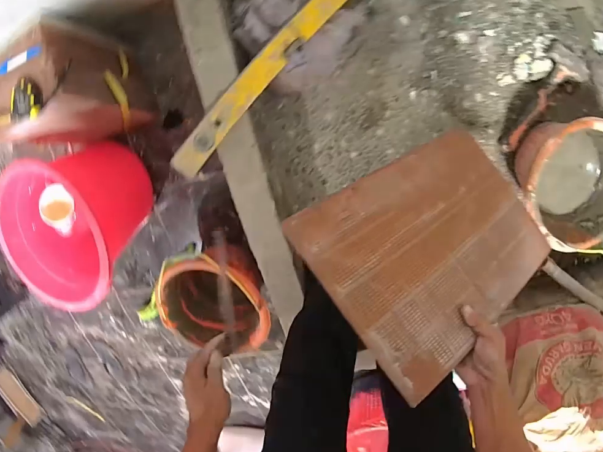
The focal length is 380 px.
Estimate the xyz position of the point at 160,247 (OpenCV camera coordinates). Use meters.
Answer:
(-0.415, 0.064, 1.059)

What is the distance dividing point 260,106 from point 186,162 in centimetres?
21.2

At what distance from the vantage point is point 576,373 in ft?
1.860

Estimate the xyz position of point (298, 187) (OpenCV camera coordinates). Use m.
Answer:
(-0.006, -0.086, 0.835)

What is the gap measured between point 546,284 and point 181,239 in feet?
3.374

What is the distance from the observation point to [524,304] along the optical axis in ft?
2.776

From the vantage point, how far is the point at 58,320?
1.266 m

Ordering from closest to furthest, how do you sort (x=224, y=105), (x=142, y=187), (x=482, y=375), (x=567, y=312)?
(x=482, y=375), (x=224, y=105), (x=567, y=312), (x=142, y=187)

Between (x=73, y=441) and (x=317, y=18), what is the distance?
255.4cm

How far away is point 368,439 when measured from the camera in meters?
1.116

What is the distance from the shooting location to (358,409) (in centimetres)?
108.9

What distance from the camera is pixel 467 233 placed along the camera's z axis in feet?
1.544

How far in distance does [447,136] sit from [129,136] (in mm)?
794

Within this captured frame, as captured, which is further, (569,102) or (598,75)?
(569,102)

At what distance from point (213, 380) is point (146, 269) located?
777mm

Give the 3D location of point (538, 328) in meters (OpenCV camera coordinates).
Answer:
(0.515, 0.233, 0.691)

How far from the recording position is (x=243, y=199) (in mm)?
748

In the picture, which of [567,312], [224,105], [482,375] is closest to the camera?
[482,375]

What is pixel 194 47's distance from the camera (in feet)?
2.002

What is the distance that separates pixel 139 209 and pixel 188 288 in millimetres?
260

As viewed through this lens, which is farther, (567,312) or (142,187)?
(142,187)

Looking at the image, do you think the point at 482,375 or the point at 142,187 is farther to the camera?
the point at 142,187

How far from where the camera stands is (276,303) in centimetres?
84.1
